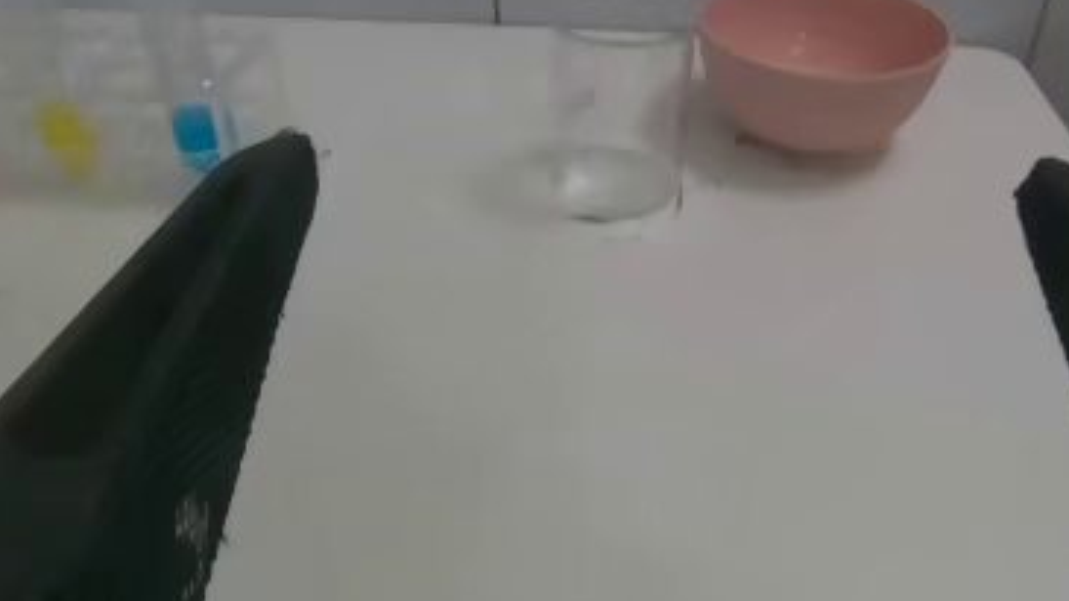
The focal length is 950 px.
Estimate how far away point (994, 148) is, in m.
0.585
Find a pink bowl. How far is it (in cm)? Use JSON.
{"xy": [824, 48], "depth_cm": 61.8}
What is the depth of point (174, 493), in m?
0.082
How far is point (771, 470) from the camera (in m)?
0.380
